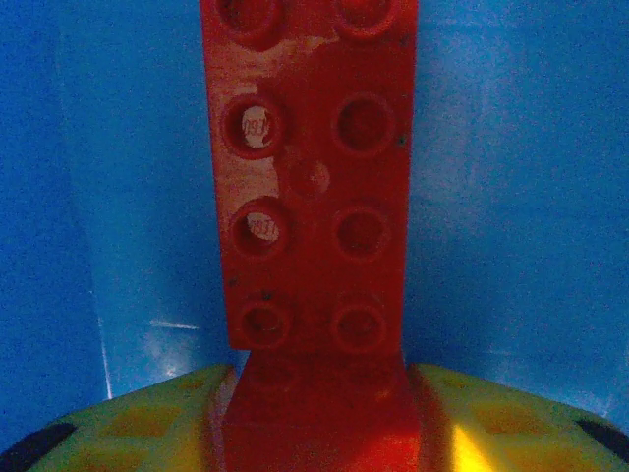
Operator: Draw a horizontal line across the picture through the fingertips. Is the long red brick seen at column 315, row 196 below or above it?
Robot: above
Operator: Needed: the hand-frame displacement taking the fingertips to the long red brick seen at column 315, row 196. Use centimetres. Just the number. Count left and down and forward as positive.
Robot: [0.1, -5.0, -0.7]
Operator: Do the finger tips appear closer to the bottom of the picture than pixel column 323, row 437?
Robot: no
